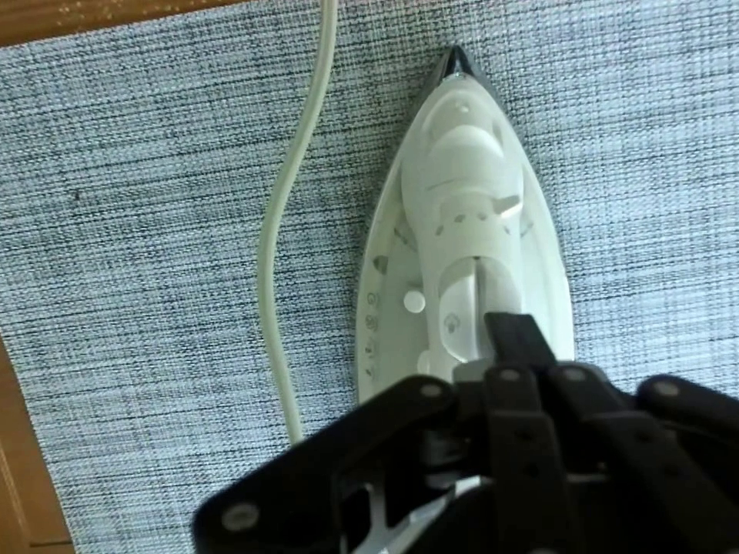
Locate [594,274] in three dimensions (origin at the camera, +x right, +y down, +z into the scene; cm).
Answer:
(11.6, -0.1, 28.2)

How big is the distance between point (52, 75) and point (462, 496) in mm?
301

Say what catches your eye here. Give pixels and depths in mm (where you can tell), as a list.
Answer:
- thin white cord (269, 270)
- white iron (461, 161): 223 mm

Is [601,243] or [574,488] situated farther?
[601,243]

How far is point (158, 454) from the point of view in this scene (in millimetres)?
347

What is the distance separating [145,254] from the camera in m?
0.316

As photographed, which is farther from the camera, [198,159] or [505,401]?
[198,159]

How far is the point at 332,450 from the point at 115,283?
25.9 centimetres

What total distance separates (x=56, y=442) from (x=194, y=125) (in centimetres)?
21.0

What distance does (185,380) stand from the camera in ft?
1.092

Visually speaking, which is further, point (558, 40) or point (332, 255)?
point (332, 255)

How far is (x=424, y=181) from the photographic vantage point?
22.9 centimetres

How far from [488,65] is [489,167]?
7.3cm

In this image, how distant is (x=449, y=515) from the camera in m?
0.089

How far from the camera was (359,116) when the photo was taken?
0.926 ft

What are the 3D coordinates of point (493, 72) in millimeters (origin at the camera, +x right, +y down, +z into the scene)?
(59, -97, 264)

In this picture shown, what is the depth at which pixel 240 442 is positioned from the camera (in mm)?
339

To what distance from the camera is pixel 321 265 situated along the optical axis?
1.001 feet
